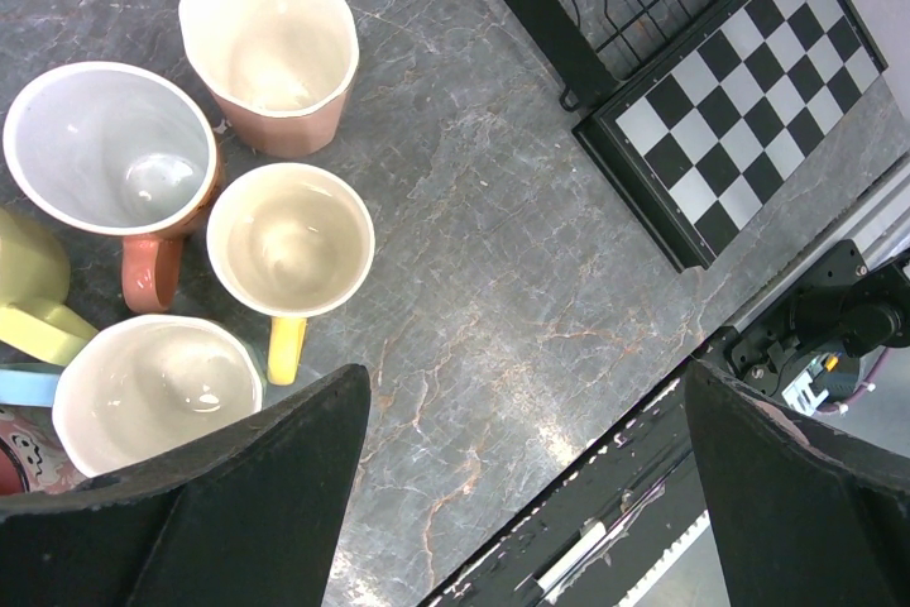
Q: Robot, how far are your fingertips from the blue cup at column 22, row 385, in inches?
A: 9.5 inches
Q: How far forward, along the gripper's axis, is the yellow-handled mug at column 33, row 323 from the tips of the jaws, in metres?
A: 0.069 metres
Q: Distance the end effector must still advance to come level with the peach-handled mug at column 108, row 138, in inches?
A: 7.1 inches
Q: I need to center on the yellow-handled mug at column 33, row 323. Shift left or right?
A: Left
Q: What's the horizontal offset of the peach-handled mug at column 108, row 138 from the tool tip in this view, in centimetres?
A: Left: 23.0 centimetres
